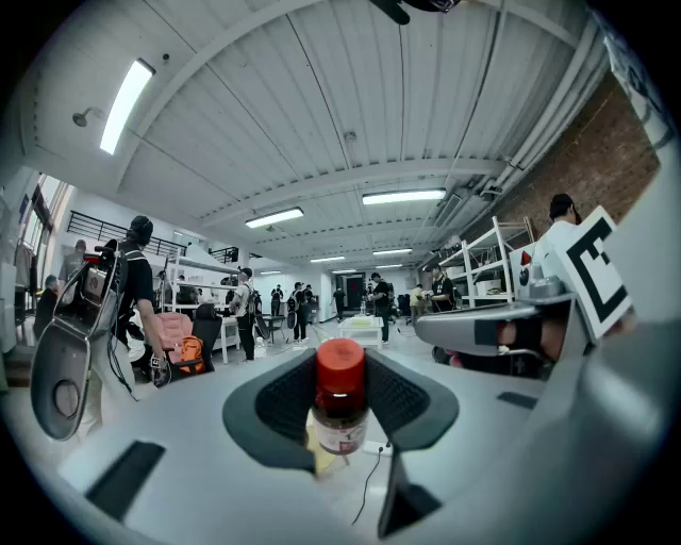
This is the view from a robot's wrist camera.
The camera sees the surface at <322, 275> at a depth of 5.34 m.
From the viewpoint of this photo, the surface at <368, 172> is 1.95 m away.
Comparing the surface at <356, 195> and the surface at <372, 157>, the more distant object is the surface at <356, 195>.
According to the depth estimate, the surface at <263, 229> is 3.70 m from the camera.
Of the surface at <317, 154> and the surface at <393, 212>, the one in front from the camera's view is the surface at <317, 154>.
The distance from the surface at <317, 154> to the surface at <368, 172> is 0.71 m.
